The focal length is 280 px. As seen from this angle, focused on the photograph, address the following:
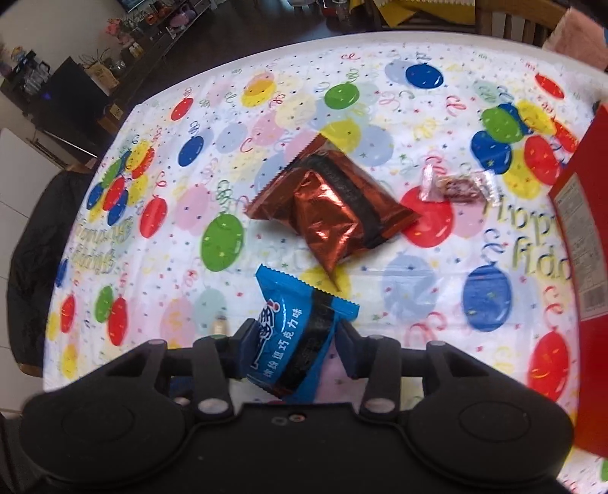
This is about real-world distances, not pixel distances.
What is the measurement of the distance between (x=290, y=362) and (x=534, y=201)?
221 millimetres

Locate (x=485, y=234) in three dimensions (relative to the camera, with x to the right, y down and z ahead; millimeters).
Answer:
(137, -18, 174)

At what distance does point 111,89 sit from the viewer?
64.53 inches

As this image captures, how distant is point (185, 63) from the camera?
2.045 meters

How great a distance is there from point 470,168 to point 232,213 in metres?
0.209

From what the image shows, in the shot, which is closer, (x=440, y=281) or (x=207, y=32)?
(x=440, y=281)

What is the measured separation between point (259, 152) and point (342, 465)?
0.881 feet

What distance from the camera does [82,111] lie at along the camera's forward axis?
56.16 inches

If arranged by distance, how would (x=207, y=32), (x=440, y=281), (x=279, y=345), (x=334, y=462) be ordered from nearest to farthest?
(x=334, y=462) < (x=279, y=345) < (x=440, y=281) < (x=207, y=32)

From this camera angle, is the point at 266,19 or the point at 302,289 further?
the point at 266,19

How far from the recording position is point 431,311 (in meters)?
0.170

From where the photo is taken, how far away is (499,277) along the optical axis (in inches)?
6.32

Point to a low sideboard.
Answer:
(76,86)

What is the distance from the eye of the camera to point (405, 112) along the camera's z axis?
231mm

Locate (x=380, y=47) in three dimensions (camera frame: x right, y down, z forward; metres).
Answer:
(0.107, -0.275, 0.280)

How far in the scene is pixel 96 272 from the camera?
0.286 m

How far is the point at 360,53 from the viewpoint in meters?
0.284

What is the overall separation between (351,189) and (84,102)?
2.343 metres
